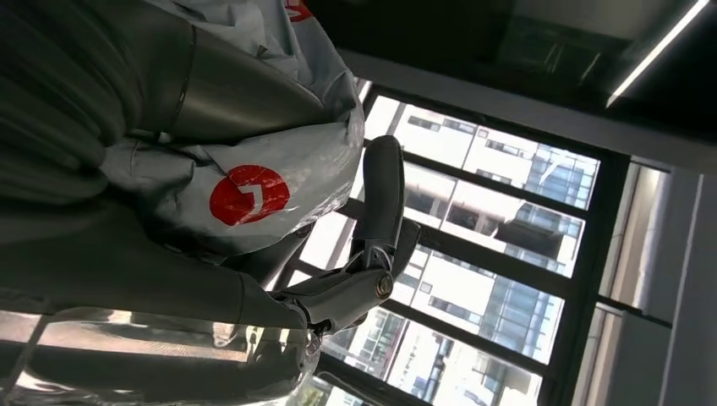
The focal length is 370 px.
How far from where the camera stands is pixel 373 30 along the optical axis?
343 millimetres

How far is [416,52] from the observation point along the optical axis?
33.4 centimetres

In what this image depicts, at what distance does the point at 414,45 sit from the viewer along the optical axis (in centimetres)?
33.5
